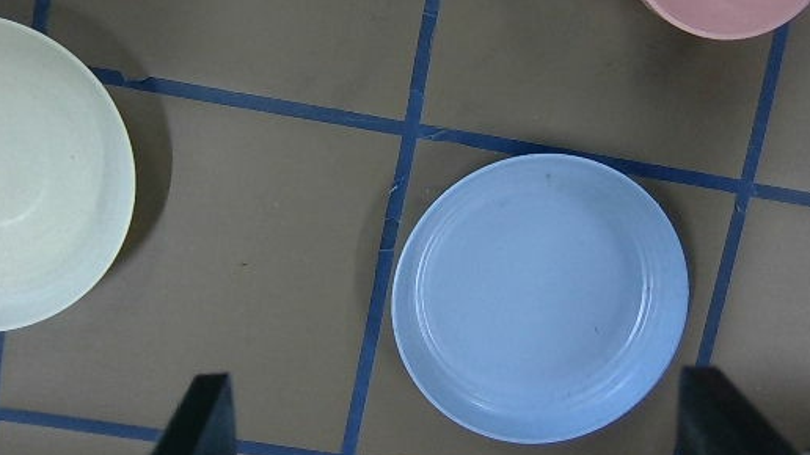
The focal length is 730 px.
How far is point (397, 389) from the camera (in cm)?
51.5
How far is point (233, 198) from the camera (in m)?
0.490
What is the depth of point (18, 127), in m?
0.468
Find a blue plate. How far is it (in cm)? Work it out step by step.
Pixel: (539, 297)
Endpoints: (391, 299), (688, 299)
Size in pixels = 688 − 391 = 297 px
Actual size ≈ 20.2 cm
Distance from the camera = focal length × actual size ÷ size in pixels = 730 × 20.2 ÷ 297 = 49.6 cm
